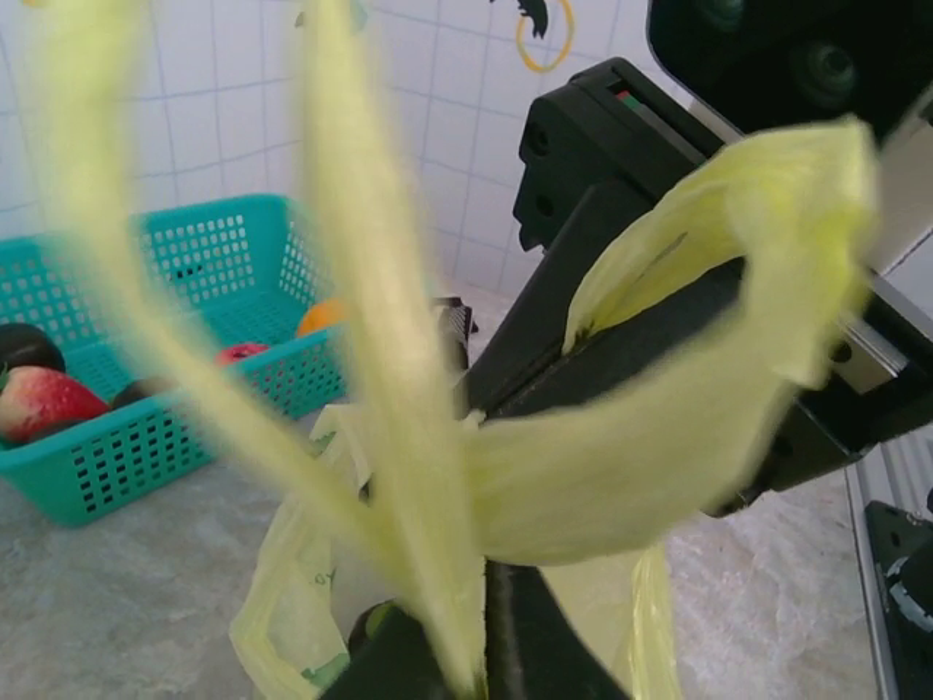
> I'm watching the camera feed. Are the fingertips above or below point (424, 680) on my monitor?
above
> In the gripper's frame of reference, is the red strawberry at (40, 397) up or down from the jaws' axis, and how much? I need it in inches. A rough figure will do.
down by 6
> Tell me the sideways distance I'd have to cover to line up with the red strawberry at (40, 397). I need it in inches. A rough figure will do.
left by 12
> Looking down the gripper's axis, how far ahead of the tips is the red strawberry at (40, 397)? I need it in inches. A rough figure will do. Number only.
11
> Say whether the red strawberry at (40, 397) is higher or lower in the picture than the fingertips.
higher
